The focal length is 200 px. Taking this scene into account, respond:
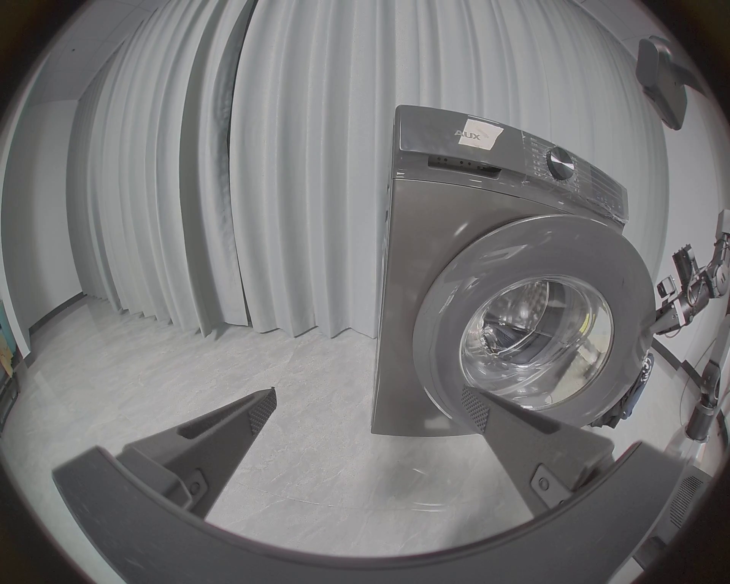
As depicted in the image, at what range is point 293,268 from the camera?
2.959ft

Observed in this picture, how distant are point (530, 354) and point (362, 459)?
22.04 inches

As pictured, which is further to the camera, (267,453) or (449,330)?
(267,453)

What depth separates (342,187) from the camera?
30.84 inches

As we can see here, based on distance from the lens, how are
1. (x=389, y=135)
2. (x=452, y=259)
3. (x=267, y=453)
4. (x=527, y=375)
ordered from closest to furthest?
(x=452, y=259)
(x=527, y=375)
(x=267, y=453)
(x=389, y=135)

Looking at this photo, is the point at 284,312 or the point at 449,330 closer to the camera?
the point at 449,330

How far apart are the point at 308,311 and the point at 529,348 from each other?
962 millimetres

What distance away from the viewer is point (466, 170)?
0.254 metres

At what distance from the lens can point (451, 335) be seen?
1.143ft

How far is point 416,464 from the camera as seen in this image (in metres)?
0.469

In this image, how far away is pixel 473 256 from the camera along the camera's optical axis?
278mm

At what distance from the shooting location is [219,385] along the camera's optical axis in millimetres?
674

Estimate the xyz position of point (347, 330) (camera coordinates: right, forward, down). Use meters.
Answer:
(-0.098, 1.115, 0.224)

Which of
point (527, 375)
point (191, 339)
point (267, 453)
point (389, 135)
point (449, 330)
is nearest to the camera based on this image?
point (449, 330)

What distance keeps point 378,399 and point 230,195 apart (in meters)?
0.981

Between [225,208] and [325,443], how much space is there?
1.045m

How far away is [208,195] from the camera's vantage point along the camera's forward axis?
71.2 cm

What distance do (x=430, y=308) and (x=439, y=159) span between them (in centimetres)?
23.6

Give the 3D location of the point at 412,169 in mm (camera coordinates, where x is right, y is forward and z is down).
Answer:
(71, 264, -184)

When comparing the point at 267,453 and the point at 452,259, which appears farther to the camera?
the point at 267,453

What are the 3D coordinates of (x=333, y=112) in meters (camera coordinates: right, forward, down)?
(-0.126, 0.623, -0.721)

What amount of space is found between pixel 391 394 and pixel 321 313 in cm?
64.1

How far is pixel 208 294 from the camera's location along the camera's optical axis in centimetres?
89.6
